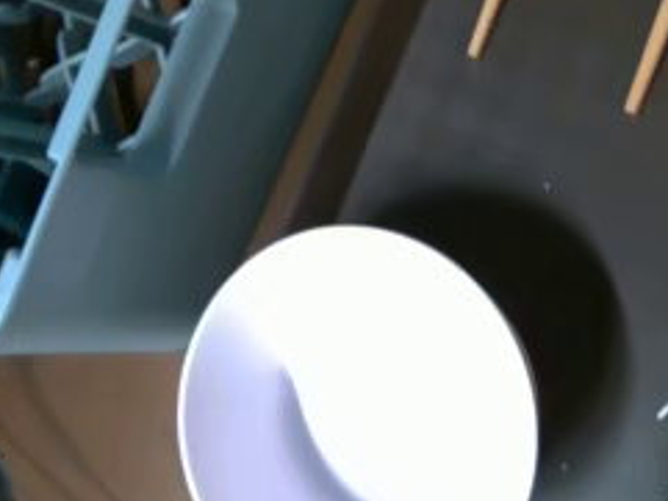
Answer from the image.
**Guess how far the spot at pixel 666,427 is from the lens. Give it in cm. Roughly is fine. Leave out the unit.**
27

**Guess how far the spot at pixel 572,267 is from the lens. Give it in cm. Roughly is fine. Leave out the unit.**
29

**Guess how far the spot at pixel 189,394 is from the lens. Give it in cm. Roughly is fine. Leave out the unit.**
30

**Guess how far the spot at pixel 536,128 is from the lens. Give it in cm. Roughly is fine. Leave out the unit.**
30

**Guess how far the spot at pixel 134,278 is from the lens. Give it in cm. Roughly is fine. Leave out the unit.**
30

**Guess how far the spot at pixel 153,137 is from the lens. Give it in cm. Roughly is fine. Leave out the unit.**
30

